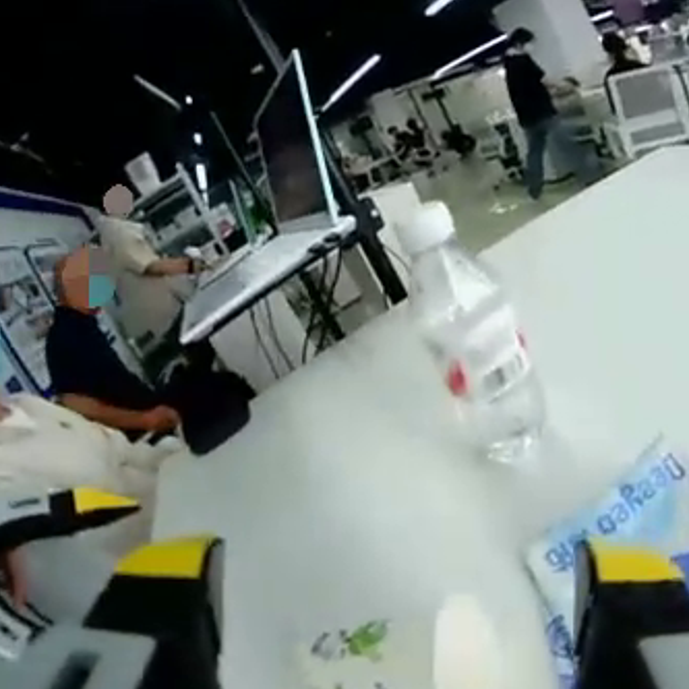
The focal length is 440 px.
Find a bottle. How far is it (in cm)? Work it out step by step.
Location: (464, 315)
Edges: (431, 350), (514, 311)
Apparent span = sqrt((514 - 431)**2 + (350 - 311)**2) = 92 px
Physical span ~ 5.3 cm
Distance = focal length * physical span / apparent span = 440 * 5.3 / 92 = 25.3 cm
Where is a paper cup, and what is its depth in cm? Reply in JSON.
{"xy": [418, 679], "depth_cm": 12.9}
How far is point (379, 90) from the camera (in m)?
4.852
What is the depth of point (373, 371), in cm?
50.0
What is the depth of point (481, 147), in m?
4.803
